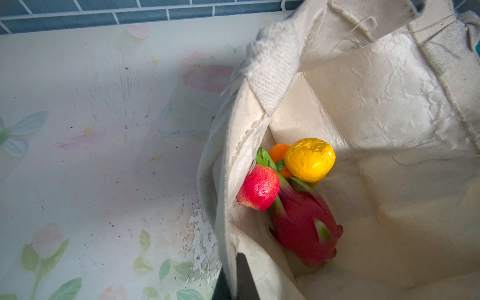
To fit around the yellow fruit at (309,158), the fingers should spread 5 cm.
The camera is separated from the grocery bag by 20 cm.
